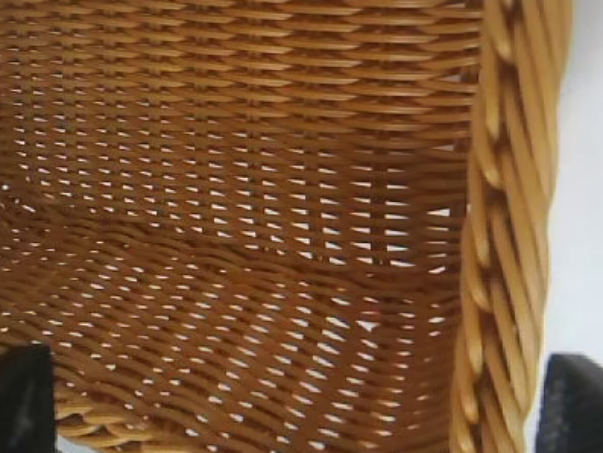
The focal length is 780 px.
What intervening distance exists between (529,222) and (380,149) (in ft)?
0.357

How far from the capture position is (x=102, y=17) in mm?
322

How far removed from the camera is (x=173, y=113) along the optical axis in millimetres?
314

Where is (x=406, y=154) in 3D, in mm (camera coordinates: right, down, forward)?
(36, -25, 266)

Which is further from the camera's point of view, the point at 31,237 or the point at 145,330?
the point at 31,237

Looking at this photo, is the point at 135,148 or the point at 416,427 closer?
the point at 416,427

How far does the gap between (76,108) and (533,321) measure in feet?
0.779

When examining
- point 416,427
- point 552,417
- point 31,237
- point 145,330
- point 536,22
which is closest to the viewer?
point 552,417

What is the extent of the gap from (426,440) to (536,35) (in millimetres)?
108

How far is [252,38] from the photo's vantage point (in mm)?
286

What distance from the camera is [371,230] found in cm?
28.0

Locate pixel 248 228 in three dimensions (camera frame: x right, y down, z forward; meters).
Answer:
(-0.021, 0.001, 0.308)

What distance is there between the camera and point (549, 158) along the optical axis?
16.6 cm

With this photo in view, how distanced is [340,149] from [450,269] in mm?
57

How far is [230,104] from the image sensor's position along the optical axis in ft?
0.978

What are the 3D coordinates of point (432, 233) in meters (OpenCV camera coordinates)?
(0.045, 0.002, 0.268)

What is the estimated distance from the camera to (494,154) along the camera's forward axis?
0.527ft

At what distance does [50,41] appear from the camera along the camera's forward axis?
34.1 cm

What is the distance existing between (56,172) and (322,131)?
14.2cm

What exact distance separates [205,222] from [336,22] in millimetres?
100

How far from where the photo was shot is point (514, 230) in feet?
0.544

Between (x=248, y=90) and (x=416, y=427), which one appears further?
(x=248, y=90)

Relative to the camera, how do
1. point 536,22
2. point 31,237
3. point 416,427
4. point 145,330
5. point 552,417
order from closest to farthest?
point 552,417, point 536,22, point 416,427, point 145,330, point 31,237
